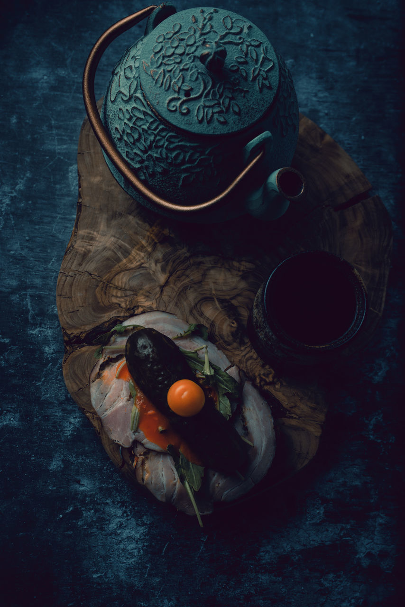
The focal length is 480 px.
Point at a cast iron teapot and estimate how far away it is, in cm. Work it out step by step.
Pixel: (198, 116)
Endpoints: (123, 19), (276, 216)
Apparent span = √((276 − 123)² + (216 − 19)²) = 249 px
Actual span ≈ 15.3 cm
Depth = focal length × actual span / apparent span = 480 × 15.3 / 249 = 29.5 cm
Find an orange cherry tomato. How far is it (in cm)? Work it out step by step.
Pixel: (186, 398)
Endpoints: (170, 385), (200, 410)
Apparent span = √((200 − 170)² + (410 − 385)²) = 39 px
Actual span ≈ 2.5 cm
Depth = focal length × actual span / apparent span = 480 × 2.5 / 39 = 30.8 cm
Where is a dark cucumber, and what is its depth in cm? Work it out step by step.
Pixel: (198, 428)
Endpoints: (131, 334), (236, 470)
Apparent span = √((236 − 131)² + (470 − 334)²) = 172 px
Actual span ≈ 11.9 cm
Depth = focal length × actual span / apparent span = 480 × 11.9 / 172 = 33.2 cm
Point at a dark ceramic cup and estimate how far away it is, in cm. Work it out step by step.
Pixel: (308, 309)
Endpoints: (259, 354), (353, 268)
Apparent span = √((353 − 259)² + (354 − 268)²) = 127 px
Actual span ≈ 8.8 cm
Depth = focal length × actual span / apparent span = 480 × 8.8 / 127 = 33.3 cm
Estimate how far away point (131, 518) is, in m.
0.426
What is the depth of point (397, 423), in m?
0.442
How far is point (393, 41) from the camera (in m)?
0.478
